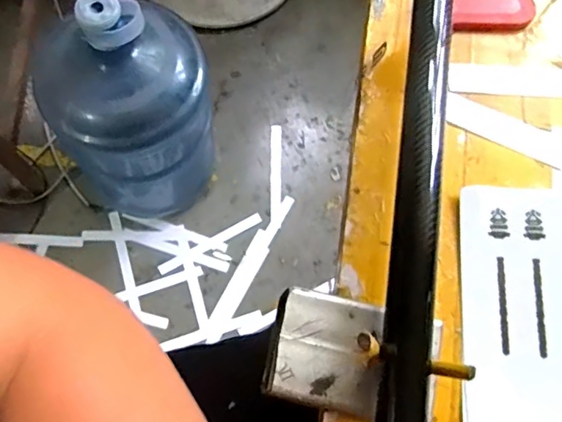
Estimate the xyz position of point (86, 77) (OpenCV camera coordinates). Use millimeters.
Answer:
(-279, -191, 726)

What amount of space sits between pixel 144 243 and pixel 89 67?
1.273 ft

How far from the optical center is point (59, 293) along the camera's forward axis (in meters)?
0.188

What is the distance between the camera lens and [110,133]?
2.373 ft

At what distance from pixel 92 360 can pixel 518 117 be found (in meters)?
0.281

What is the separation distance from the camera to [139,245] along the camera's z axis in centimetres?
100.0

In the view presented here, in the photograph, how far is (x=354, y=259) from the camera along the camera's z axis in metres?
0.293

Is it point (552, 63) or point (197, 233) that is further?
point (197, 233)

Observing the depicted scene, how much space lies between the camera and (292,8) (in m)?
1.219

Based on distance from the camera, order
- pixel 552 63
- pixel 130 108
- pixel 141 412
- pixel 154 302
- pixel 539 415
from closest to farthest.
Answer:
pixel 141 412
pixel 539 415
pixel 552 63
pixel 130 108
pixel 154 302

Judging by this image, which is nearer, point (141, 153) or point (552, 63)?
point (552, 63)

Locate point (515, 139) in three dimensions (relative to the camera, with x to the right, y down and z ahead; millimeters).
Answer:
(137, -42, 327)

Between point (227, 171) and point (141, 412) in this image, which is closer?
point (141, 412)

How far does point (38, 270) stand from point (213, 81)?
95.5cm

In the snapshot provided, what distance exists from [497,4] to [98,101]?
1.773 feet

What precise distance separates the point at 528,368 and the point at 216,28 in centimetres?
102.5

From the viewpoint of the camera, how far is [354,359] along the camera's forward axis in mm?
271

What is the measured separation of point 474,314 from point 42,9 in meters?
0.947

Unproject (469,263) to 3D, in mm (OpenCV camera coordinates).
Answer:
(101, 29, 297)

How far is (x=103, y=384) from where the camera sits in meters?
0.169

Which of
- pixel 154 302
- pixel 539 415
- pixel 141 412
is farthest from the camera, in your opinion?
pixel 154 302

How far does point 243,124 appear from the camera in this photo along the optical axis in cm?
111.0

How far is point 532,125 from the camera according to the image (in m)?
0.330
